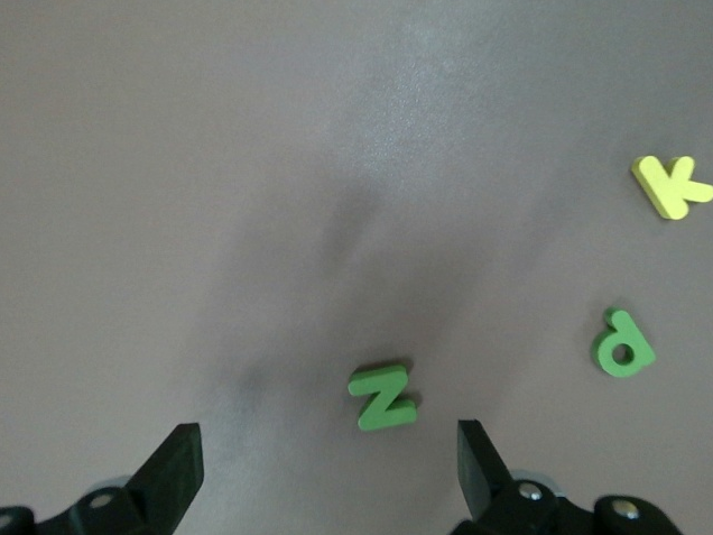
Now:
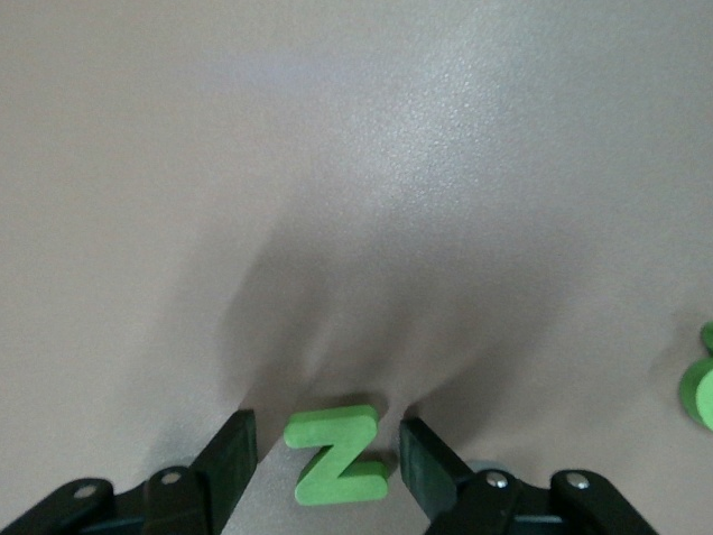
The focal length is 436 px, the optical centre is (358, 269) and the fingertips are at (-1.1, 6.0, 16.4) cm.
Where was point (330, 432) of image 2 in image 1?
[378, 383]
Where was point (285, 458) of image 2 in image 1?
[350, 401]
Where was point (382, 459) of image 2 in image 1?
[412, 398]
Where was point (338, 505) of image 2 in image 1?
[387, 427]
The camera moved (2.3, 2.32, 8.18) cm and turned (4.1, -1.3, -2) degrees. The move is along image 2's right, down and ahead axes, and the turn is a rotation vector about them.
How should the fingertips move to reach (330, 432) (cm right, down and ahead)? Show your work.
Same point in image 1: (378, 383)
Lens distortion: small
Without the rotation = (378, 383) rotated by (-4.1, 1.3, 2) degrees = (384, 418)
Shift in x = 384 - 330 = 54 px
Pixels from centre = 384 - 358 = 26 px
Depth = (focal length · move right - pixels from centre · move ahead) / shift = (436 · 2.3 - 26 · 8.18) / 54 = (1002.8 - 212.68) / 54 = 790.12 / 54 = 14.6 cm
Right of the camera = (x - centre x) · depth / focal length = (330 - 358) · 14.6 / 436 = -0.9 cm
Down from the camera = (y - centre y) · depth / focal length = (432 - 269) · 14.6 / 436 = 5.5 cm
From the fingertips = (right, down, depth) - fingertips = (-0.9, 5.5, 14.6) - (-1.1, 6.0, 16.4) = (0.2, -0.5, -1.8) cm
Would closing now pinch that exact spot? yes
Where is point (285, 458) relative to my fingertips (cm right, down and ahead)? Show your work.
Same point in image 1: (350, 401)
Lens distortion: small
Without the rotation = (350, 401) rotated by (-4.1, 1.3, 2) degrees = (355, 436)
Shift in x = 355 - 285 = 70 px
Pixels from centre = 355 - 358 = -3 px
Depth = (focal length · move right - pixels from centre · move ahead) / shift = (436 · 2.3 - (-3) · 8.18) / 70 = (1002.8 - (-24.54)) / 70 = 1027.34 / 70 = 14.7 cm
Right of the camera = (x - centre x) · depth / focal length = (285 - 358) · 14.7 / 436 = -2.5 cm
Down from the camera = (y - centre y) · depth / focal length = (458 - 269) · 14.7 / 436 = 6.4 cm
From the fingertips = (right, down, depth) - fingertips = (-2.5, 6.4, 14.7) - (-1.1, 6.0, 16.4) = (-1.4, 0.4, -1.7) cm
Would closing now pinch that exact spot? yes
